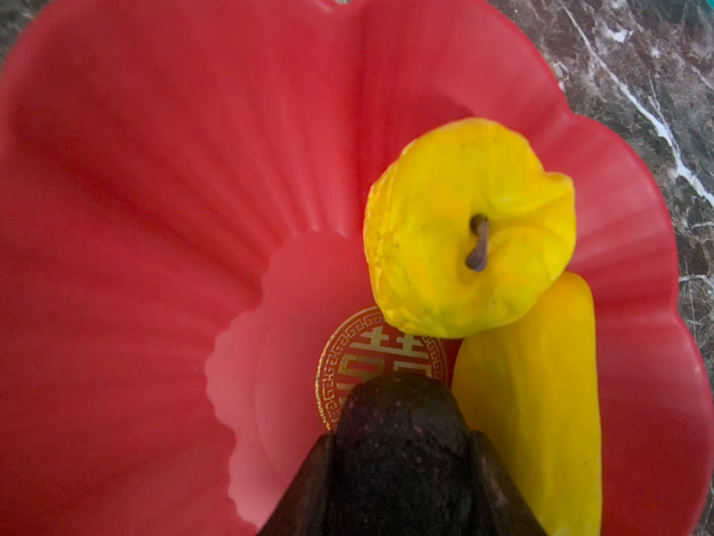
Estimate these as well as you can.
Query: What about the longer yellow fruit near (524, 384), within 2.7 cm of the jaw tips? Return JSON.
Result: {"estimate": false}
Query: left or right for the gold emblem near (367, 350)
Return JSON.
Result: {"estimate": "left"}
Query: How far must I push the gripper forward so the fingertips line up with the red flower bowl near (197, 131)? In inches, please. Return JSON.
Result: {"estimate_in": 1.3}
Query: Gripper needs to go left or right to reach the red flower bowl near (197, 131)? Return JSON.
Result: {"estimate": "left"}
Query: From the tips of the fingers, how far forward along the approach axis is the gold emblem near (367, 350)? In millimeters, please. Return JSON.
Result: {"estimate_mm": 41}
